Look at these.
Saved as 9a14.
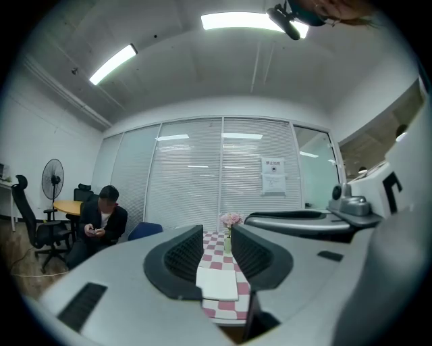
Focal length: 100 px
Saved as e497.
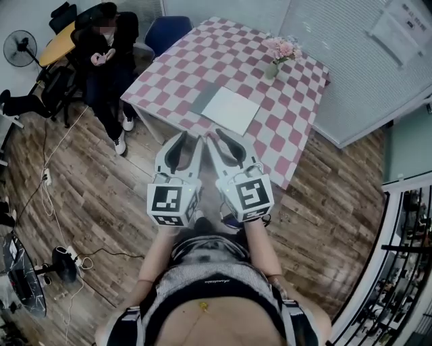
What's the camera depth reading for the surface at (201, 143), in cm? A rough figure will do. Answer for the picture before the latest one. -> 143
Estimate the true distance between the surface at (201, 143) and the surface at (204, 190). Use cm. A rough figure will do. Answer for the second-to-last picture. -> 69
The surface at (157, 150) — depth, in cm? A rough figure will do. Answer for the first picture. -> 149
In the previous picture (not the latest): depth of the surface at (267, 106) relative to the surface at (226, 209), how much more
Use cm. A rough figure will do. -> 24
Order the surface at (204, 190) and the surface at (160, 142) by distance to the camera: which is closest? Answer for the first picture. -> surface at (204, 190)
